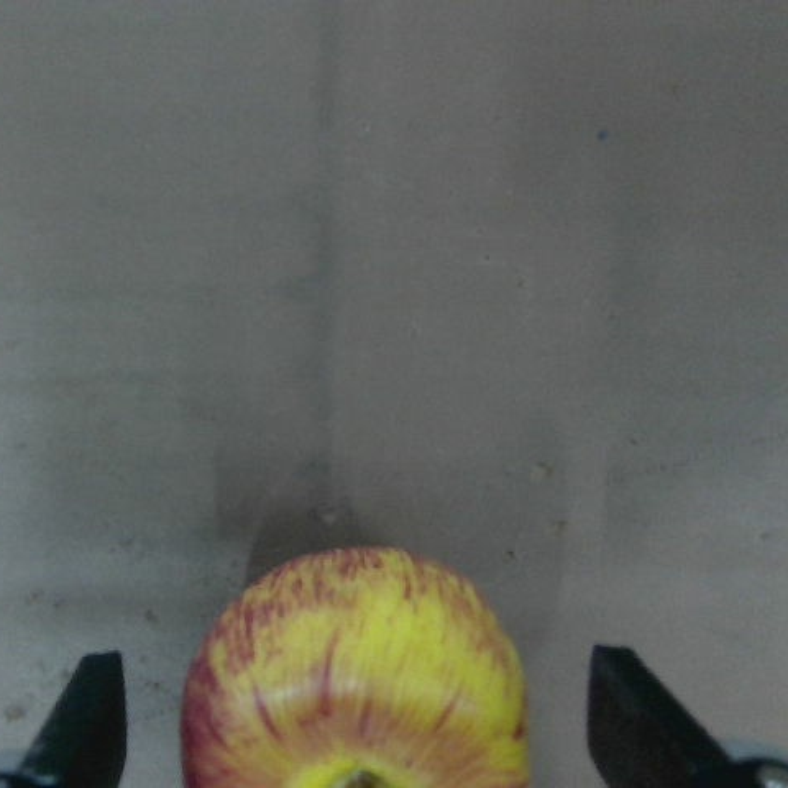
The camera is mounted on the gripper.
Q: I need the distance between the fingertips and the apple. Use cm. A rough figure will do.
A: 5
